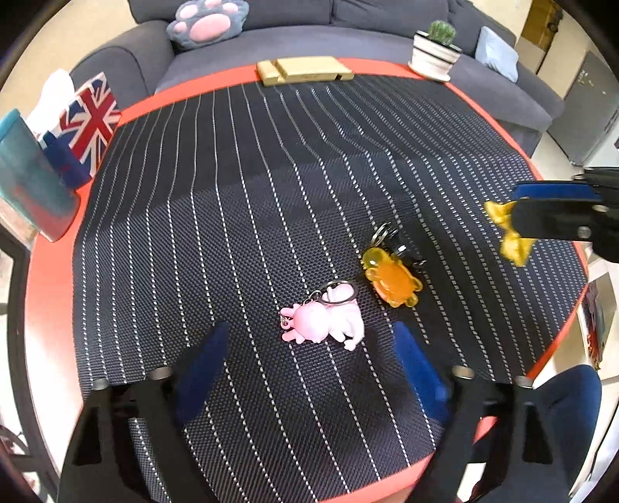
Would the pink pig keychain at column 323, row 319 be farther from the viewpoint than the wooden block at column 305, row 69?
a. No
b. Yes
a
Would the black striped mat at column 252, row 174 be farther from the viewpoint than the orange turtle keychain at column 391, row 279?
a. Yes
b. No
a
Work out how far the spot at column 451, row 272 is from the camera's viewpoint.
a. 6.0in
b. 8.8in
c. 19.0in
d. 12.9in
a
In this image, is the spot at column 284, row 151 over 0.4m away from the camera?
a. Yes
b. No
b
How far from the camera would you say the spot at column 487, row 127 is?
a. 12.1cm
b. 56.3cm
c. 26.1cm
c
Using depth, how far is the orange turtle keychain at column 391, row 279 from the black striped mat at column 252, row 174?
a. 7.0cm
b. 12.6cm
b
